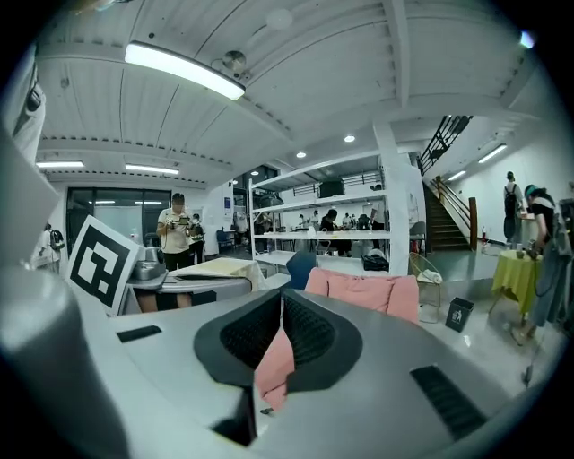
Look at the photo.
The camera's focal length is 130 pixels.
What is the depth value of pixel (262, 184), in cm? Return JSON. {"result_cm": 200.3}
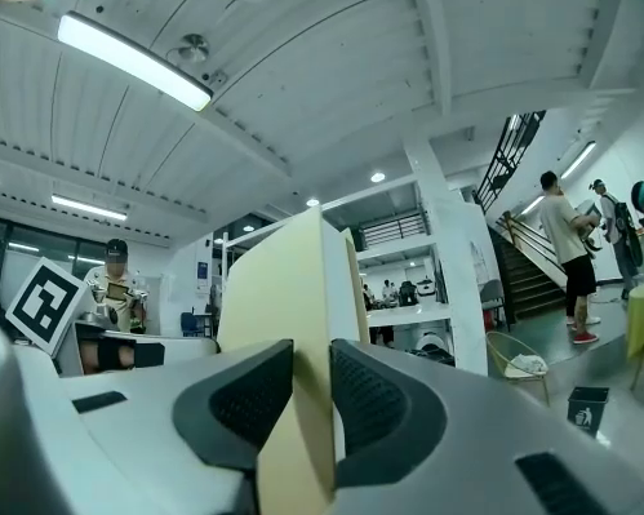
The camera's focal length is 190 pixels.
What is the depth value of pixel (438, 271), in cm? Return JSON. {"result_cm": 137.8}
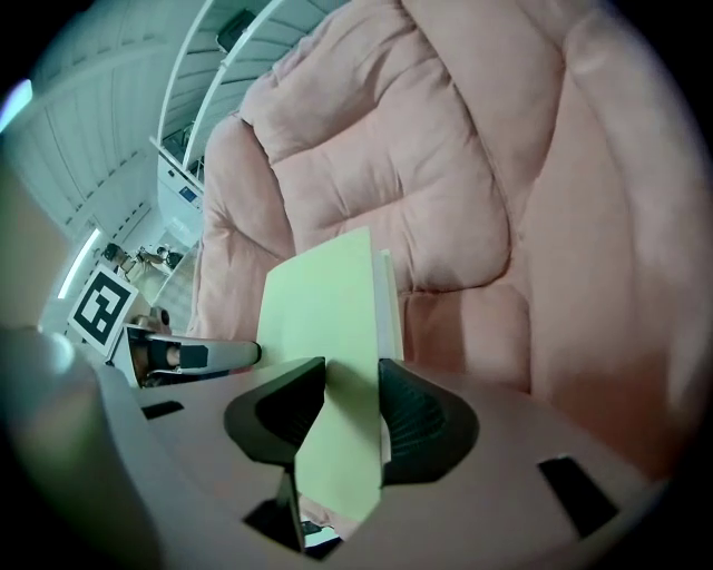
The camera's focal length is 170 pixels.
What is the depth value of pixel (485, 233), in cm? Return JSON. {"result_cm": 14.9}
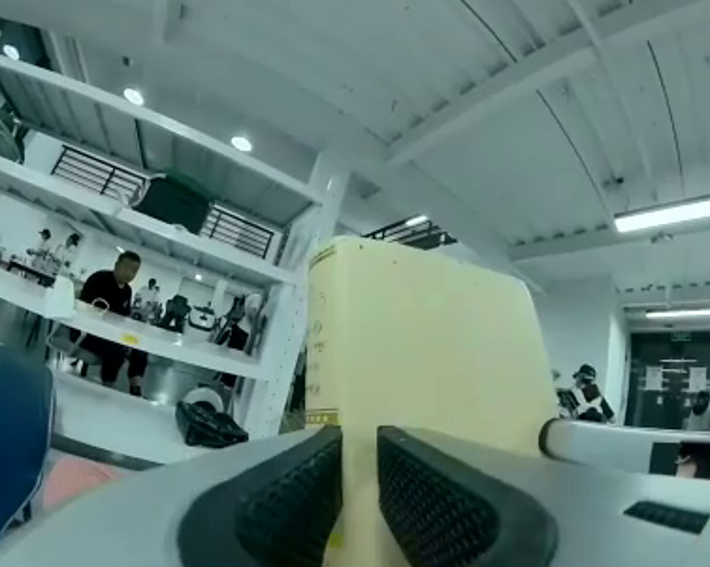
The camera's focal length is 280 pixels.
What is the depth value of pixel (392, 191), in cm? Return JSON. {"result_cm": 233.1}
